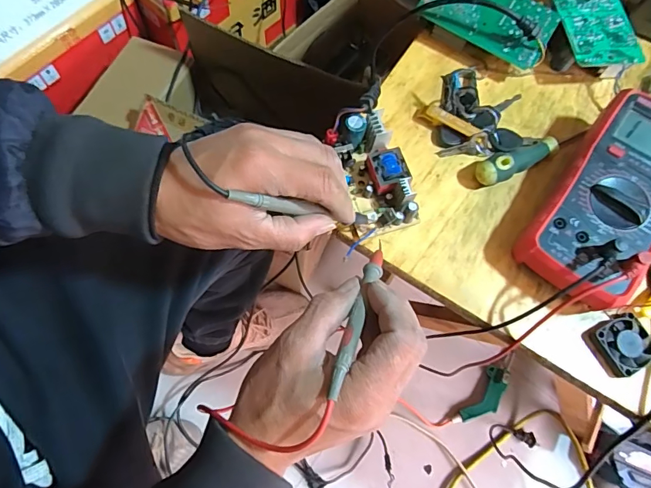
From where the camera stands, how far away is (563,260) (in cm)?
33.7

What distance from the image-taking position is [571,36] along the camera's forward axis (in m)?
0.419

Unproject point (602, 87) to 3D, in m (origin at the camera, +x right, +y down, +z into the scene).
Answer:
(0.277, -0.157, 0.443)

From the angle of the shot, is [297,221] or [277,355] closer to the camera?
[277,355]

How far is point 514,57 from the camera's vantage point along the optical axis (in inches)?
16.51

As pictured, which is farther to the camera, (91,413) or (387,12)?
(387,12)

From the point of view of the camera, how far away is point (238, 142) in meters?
0.274

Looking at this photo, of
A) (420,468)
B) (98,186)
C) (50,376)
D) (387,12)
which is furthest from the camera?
(387,12)

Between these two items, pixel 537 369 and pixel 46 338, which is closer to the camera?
pixel 46 338

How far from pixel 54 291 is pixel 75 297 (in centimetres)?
1.9

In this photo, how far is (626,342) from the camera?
0.346 m

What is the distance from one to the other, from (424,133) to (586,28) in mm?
189

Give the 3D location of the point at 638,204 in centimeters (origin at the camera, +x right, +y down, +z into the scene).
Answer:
(24.3, -3.0, 34.3)

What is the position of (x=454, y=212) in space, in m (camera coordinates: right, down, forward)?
(0.112, -0.027, 0.384)

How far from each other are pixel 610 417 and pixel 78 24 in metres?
1.178

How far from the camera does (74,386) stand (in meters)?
0.372

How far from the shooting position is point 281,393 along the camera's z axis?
261 mm

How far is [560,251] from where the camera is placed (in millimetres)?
339

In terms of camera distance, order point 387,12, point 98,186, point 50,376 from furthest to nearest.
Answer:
point 387,12
point 50,376
point 98,186

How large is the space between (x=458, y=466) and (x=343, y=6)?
3.151 ft

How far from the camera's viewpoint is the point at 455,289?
362 millimetres

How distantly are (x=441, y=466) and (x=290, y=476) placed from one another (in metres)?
0.277

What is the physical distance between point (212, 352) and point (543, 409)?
2.043ft
